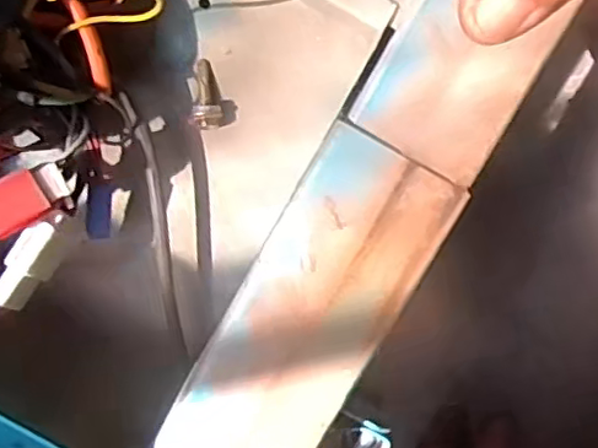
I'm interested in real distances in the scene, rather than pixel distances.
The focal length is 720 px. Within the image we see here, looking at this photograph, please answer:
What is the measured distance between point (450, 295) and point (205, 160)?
0.300 m

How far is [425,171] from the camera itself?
0.656 feet

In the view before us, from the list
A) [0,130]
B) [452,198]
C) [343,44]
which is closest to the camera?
[452,198]

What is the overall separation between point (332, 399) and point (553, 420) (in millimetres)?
341

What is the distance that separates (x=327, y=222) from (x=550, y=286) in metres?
0.354

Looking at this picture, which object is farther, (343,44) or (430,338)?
(430,338)

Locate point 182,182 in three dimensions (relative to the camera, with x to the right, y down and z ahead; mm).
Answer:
(-43, -16, 272)

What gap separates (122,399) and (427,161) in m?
0.194

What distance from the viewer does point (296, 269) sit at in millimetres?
206

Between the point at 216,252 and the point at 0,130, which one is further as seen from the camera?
the point at 216,252

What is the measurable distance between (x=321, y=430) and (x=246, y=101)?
0.391ft

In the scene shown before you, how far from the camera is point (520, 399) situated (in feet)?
1.661

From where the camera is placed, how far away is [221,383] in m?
0.215

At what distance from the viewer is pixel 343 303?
20.8 cm

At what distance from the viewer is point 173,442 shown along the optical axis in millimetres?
221

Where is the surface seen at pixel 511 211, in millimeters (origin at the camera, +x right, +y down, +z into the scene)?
(154, -9, 517)

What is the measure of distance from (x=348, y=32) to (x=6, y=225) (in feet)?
0.427

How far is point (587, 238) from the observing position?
0.501 metres

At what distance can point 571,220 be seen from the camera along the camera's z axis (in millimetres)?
505

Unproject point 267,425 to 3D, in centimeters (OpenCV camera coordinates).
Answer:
(-0.9, 5.9, 21.6)

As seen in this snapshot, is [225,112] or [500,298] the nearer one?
[225,112]

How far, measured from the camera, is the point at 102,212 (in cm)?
25.4

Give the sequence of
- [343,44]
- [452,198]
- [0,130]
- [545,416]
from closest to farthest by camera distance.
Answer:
[452,198], [0,130], [343,44], [545,416]
